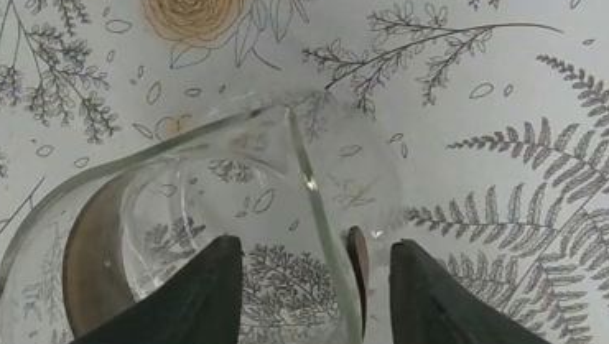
Q1. How far is it from the spot at pixel (318,251) over to the spot at pixel (395,199)? Use centimetres. Roughly is fine. Reply in plain English.
A1. Straight-line distance, the spot at pixel (318,251) to the spot at pixel (395,199): 3 cm.

Q2. What distance is the spot at pixel (395,199) from the camera at? Use centimetres. Roughly is fine. Answer in a sentence.
A2. As far as I can tell, the spot at pixel (395,199) is 26 cm from the camera.

Q3. What's the depth of the spot at pixel (497,79) in this frame? Use centimetres. Roughly is fine. Answer in a sentence.
A3. Along the camera's viewing axis, the spot at pixel (497,79) is 25 cm out.

Q4. Tell me the distance from the viewpoint to the spot at pixel (333,311). Use centimetres. Roughly is fine. Answer in a sentence.
A4. The spot at pixel (333,311) is at a depth of 27 cm.

Q5. Can you measure the spot at pixel (492,5) to the spot at pixel (473,127)? Use centimetres. Roughly is fine. Answer in a sentence.
A5. The Euclidean distance from the spot at pixel (492,5) to the spot at pixel (473,127) measures 4 cm.

